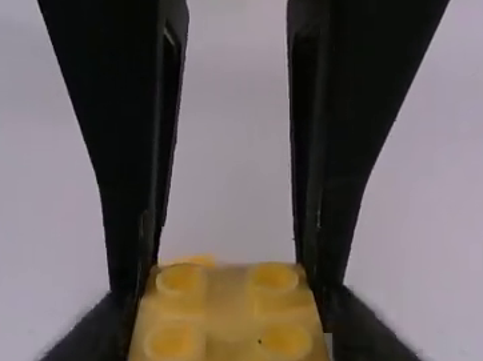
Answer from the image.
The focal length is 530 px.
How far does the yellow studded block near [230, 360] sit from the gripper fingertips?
approx. 0.015 meters
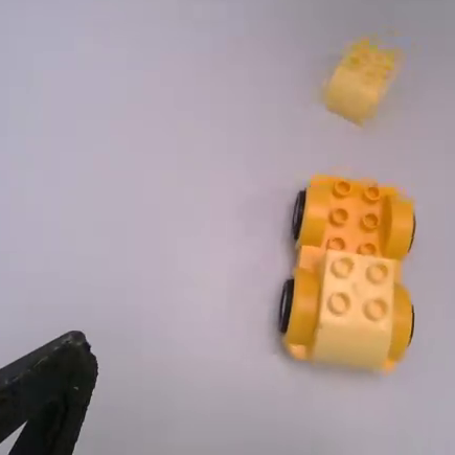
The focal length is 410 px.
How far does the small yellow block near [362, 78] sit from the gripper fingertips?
approx. 0.198 meters
